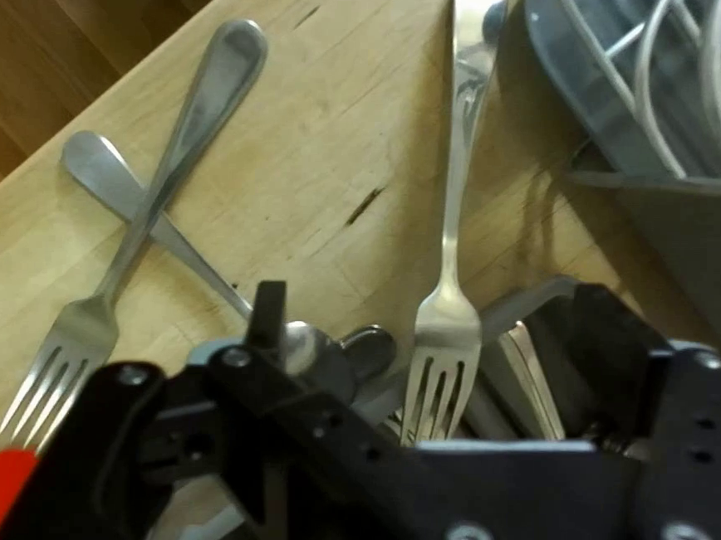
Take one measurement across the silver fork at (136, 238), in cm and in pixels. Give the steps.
True size ≈ 20.7 cm
Edges: (22, 444), (255, 26)
Apparent size = √((255 - 22)² + (444 - 26)²) = 479 px
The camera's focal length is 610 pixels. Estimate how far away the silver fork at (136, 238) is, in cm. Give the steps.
Depth = focal length × true size / apparent size = 610 × 20.7 / 479 = 26.4 cm
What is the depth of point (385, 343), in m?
0.272
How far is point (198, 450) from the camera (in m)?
0.116
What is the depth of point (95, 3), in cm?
108.1
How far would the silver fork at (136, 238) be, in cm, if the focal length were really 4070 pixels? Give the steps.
Depth = focal length × true size / apparent size = 4070 × 20.7 / 479 = 175.9 cm
